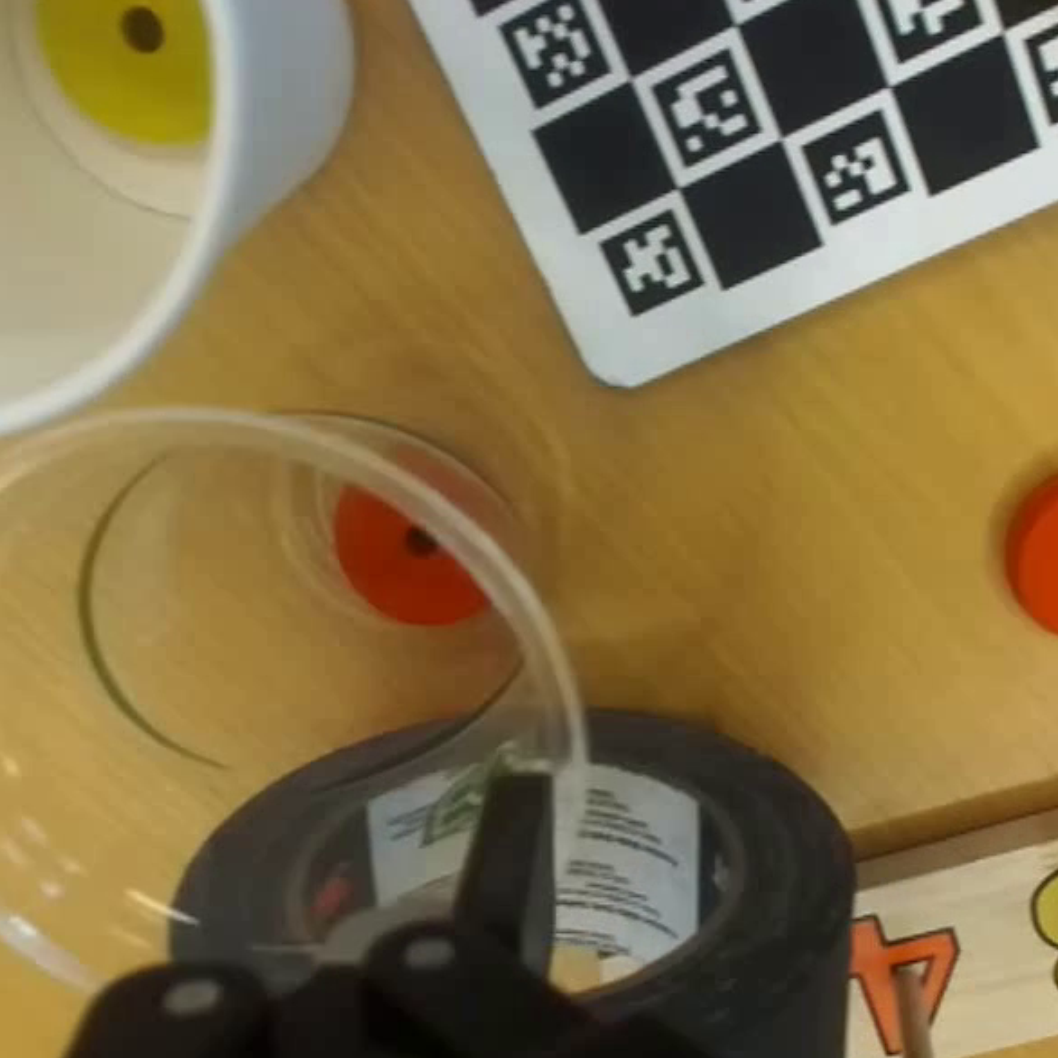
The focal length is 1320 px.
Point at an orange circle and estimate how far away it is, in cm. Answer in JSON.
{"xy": [396, 562], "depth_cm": 26.9}
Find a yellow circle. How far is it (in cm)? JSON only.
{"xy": [147, 51], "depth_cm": 23.0}
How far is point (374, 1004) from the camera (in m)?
0.110
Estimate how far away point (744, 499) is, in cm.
27.2
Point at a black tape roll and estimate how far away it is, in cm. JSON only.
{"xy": [750, 986], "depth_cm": 20.9}
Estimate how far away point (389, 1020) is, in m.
0.109
